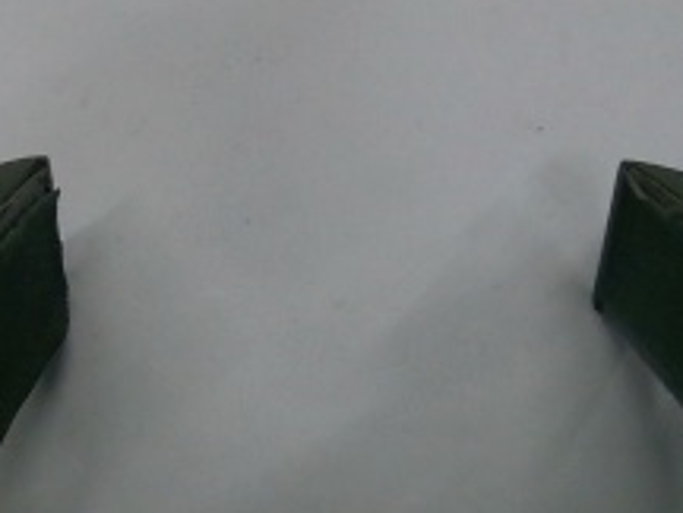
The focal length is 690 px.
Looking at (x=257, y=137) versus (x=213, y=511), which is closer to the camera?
(x=213, y=511)

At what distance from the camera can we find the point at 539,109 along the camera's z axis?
12.0 centimetres

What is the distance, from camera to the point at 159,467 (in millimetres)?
93

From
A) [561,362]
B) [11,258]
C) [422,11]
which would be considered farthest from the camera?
[422,11]

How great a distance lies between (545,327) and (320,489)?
0.041 metres

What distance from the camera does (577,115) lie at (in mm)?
120

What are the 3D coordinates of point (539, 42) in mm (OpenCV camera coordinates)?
(36, -39, 126)

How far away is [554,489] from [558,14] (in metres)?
0.083

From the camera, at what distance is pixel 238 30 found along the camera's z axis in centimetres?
12.1

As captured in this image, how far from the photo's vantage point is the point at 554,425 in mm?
100

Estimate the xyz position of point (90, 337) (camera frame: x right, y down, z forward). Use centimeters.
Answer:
(-3.7, 1.2, 9.9)

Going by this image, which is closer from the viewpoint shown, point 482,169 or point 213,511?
point 213,511

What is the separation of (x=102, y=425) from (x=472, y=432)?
5.1 cm

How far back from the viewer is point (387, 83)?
11.9 cm

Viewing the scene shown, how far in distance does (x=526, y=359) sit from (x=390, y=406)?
0.070 ft

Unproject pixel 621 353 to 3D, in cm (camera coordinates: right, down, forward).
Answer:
(4.1, 1.4, 10.5)

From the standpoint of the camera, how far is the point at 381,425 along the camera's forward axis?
9.8 centimetres

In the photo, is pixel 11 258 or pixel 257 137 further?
pixel 257 137

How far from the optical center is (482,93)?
0.120 meters

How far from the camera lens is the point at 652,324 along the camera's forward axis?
8.4 cm

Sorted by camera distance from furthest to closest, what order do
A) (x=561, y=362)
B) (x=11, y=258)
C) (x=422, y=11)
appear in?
(x=422, y=11) → (x=561, y=362) → (x=11, y=258)

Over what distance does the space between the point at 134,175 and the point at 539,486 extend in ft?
0.248

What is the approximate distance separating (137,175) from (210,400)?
0.125 ft
